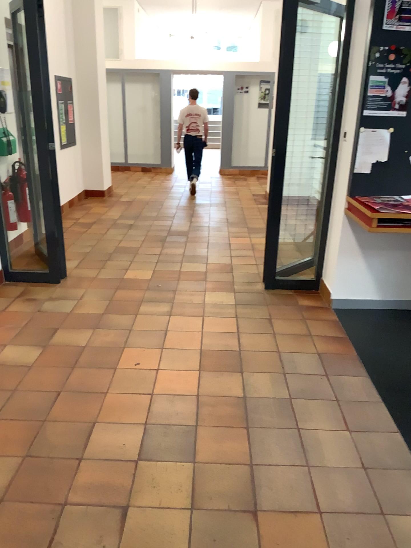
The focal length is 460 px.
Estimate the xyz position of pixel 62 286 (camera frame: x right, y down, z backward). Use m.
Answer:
(-1.22, 0.16, -3.92)

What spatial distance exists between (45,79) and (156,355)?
2.32m

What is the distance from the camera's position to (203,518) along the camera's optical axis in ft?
5.77

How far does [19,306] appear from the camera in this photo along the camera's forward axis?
355 centimetres

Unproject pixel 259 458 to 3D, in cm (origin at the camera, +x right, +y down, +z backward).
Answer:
(25, 86, -206)

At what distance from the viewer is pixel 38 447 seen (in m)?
2.09

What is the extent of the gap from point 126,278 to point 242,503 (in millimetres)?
2604

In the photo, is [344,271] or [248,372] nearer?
[248,372]

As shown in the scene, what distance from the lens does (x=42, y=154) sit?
3.73 metres

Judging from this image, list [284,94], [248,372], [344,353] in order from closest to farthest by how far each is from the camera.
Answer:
[248,372] < [344,353] < [284,94]

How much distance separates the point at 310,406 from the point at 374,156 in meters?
1.81

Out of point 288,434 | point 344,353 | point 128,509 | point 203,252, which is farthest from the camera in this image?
point 203,252

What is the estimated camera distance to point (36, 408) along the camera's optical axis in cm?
235

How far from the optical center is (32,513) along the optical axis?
5.76ft

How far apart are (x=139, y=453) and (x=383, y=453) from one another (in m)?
1.12

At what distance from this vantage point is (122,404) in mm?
2406

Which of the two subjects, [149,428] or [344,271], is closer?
[149,428]

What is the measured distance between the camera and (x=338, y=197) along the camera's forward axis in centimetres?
337

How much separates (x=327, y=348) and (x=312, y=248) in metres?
1.84

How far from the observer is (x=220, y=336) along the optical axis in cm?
316

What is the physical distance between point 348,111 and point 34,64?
92.9 inches

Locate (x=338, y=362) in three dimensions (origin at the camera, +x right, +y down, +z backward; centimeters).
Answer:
(84, 59, -287)

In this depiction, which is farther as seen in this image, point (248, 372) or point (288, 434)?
point (248, 372)
